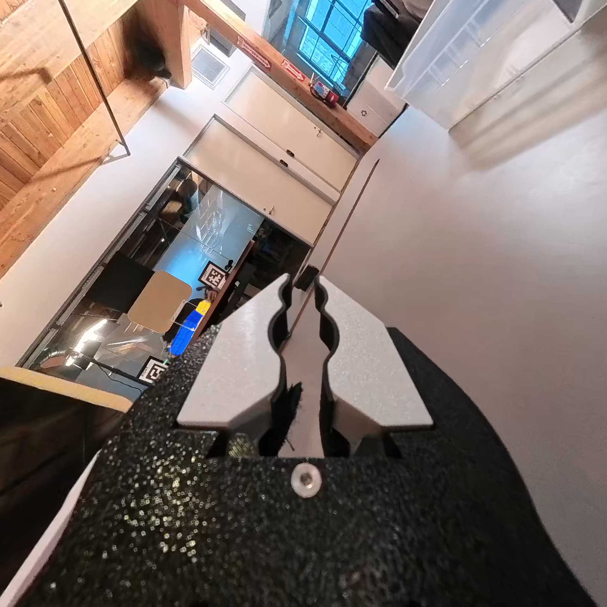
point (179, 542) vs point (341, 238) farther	point (341, 238)
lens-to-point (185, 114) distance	3.82 m
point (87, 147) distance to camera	3.24 m
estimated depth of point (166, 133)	3.70 m
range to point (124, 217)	3.42 m
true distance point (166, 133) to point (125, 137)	0.53 m
